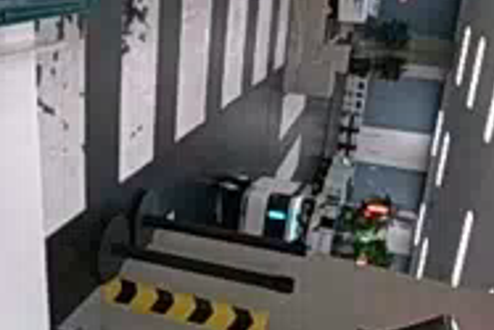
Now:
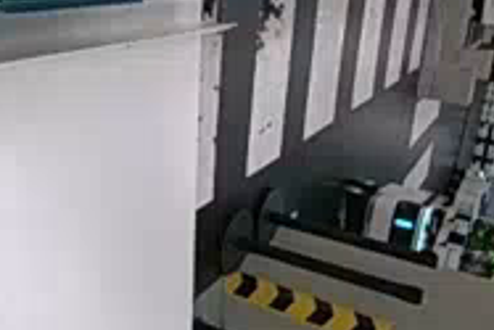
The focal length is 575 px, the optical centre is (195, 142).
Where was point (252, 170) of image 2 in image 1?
[124, 174]
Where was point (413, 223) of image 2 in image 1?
[285, 213]
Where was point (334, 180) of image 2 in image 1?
[208, 178]
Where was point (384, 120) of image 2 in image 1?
[253, 116]
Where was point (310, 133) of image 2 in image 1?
[182, 133]
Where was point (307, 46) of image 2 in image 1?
[174, 48]
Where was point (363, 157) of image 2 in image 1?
[236, 153]
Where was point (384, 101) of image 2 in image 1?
[252, 98]
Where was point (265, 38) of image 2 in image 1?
[130, 41]
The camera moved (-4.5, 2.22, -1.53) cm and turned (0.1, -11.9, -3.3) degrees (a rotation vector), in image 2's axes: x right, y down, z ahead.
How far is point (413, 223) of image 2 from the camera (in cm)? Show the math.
Same point in image 1: (285, 213)
Lens distortion: small
With the camera's turn undone = (285, 213) rotated by (-0.1, 11.9, 3.3) degrees = (409, 227)
Disparity in x = 409 - 413 = -4 px, too small to triangulate
Estimated depth ≈ 401.1 cm
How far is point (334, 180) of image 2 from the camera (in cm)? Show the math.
Same point in image 1: (208, 178)
Lens distortion: small
With the camera's turn undone = (208, 178) rotated by (-0.1, 11.9, 3.3) degrees = (328, 184)
Disparity in x = 328 - 334 = -6 px, too small to triangulate
Estimated depth ≈ 418.7 cm
